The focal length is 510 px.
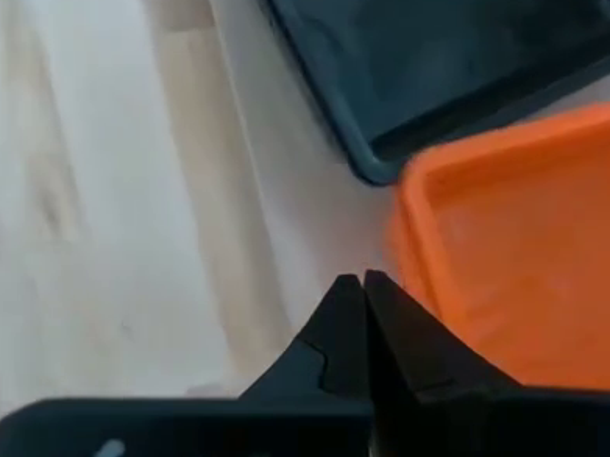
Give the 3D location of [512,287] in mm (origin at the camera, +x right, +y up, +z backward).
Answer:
(85, -24, -206)

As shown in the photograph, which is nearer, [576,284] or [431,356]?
[431,356]

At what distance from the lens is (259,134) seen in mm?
222

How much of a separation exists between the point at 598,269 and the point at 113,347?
0.673 ft

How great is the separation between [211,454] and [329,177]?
0.193 metres

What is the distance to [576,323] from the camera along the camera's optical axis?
0.211m

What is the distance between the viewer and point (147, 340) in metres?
0.208

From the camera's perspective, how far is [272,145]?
0.728ft

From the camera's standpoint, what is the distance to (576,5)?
0.654ft

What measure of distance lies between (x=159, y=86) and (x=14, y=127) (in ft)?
0.201

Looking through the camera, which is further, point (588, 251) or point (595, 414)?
point (588, 251)

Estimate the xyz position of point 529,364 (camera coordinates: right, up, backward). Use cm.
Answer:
(9.1, -5.5, -20.6)

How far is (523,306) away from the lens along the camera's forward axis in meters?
0.207

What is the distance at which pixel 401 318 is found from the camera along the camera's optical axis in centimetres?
8.3

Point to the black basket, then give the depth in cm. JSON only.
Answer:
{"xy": [454, 21], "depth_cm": 19.8}

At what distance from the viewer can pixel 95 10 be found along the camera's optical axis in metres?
0.215

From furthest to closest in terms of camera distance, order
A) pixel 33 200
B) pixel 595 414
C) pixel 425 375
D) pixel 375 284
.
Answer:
pixel 33 200
pixel 375 284
pixel 425 375
pixel 595 414

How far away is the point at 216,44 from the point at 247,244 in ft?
0.295
